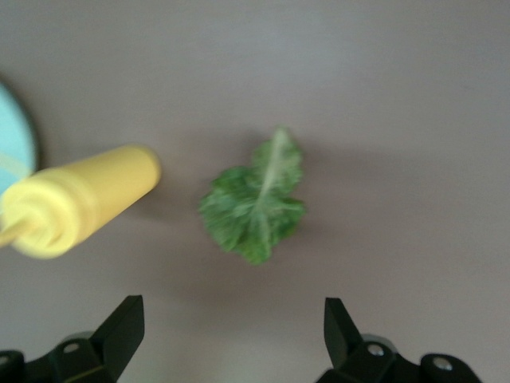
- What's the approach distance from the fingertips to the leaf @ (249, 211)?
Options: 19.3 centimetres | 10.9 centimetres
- 19.3 centimetres
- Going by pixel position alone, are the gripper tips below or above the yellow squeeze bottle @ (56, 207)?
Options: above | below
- below
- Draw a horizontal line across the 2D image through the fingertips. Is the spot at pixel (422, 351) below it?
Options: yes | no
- yes
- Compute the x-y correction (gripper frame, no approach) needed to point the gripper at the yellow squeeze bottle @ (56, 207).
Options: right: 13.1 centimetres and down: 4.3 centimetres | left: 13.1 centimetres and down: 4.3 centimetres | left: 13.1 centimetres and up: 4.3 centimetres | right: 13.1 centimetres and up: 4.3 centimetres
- left: 13.1 centimetres and up: 4.3 centimetres
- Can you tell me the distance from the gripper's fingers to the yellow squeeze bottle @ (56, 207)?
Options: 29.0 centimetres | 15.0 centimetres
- 15.0 centimetres
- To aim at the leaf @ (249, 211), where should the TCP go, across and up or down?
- Right: 0.4 centimetres and up: 1.6 centimetres.
